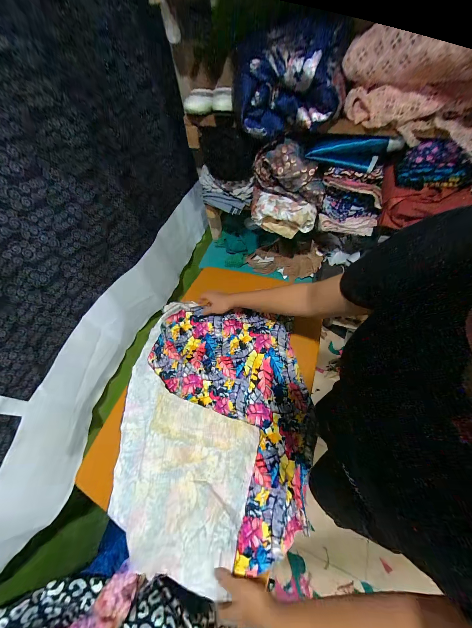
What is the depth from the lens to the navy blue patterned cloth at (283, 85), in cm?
50.4
